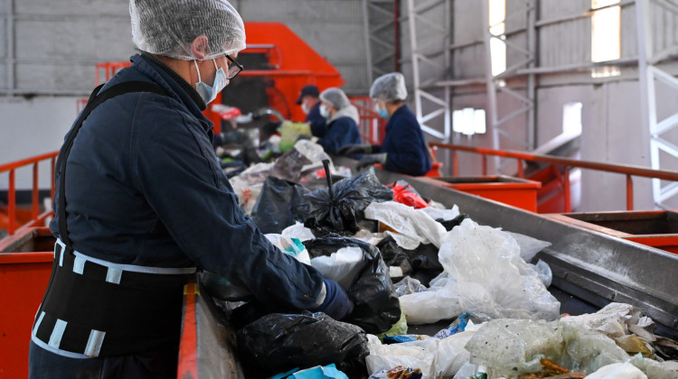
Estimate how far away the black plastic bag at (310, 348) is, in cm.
167.6
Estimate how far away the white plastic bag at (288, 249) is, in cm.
209.2
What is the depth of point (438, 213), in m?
3.215
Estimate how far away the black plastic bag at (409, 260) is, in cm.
283.6
